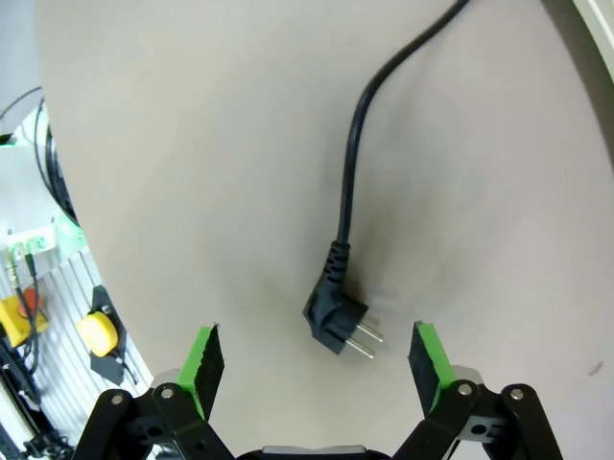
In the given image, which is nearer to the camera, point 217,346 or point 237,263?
point 217,346

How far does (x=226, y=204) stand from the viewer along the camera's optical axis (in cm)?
22.8

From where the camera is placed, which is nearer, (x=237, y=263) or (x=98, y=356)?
(x=237, y=263)

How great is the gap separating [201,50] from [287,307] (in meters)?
0.19

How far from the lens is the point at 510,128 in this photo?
0.19 meters

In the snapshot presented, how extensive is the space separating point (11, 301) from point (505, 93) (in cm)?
68.9

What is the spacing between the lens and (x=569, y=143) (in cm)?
18.2

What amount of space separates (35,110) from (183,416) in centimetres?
53.4

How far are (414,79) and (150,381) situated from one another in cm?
49.7

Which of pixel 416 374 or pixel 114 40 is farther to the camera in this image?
pixel 114 40

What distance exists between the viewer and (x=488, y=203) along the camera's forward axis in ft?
0.66

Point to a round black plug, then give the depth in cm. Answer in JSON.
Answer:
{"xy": [334, 321], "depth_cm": 20.1}

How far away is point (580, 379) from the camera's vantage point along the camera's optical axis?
20.8 centimetres

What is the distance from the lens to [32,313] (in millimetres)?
416

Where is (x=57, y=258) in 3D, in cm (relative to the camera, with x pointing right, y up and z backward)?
(-38.3, -3.1, -43.4)

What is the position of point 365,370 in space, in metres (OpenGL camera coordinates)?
(0.041, -0.094, -0.233)

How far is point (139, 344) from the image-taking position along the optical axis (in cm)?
26.1

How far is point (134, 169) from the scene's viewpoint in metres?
0.23
